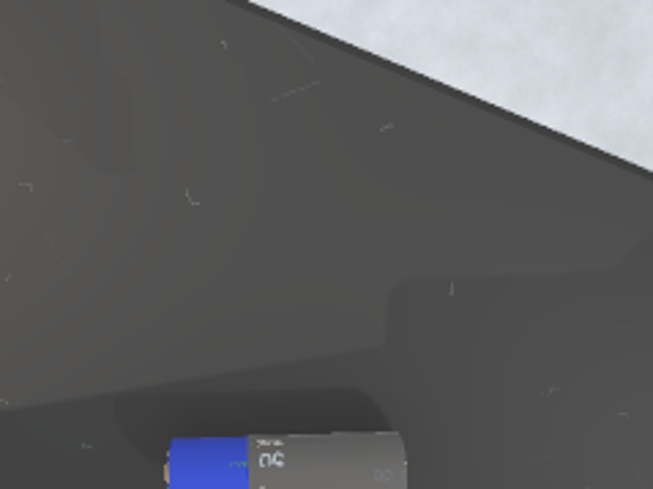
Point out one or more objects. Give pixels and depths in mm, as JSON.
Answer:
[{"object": "battery", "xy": [288, 468], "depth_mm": 206}]

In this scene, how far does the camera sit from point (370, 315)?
8.33 inches

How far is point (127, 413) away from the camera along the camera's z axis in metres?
0.214

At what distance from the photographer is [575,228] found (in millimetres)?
209

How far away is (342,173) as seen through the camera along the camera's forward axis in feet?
0.649

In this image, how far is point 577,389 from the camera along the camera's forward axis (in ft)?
0.739

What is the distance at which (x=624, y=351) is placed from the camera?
22.3 centimetres

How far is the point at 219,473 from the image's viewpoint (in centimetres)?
20.4
